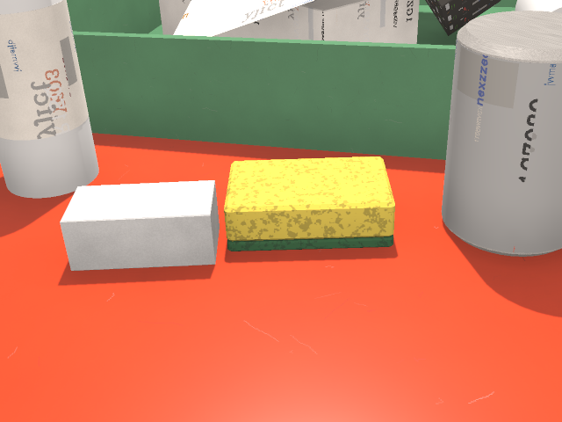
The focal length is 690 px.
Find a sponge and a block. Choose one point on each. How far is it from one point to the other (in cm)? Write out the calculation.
Sponge: at (309, 204), depth ~ 36.3 cm
Block: at (141, 225), depth ~ 35.3 cm
Difference across the image ~ 8.6 cm
Depth difference = 36.3 - 35.3 = 1.0 cm
Distance = sqrt(difference across the image**2 + depth difference**2) = sqrt(8.6**2 + 1.0**2) = 8.7 cm
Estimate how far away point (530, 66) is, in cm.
30.8
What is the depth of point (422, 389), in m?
0.28
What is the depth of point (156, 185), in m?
0.38
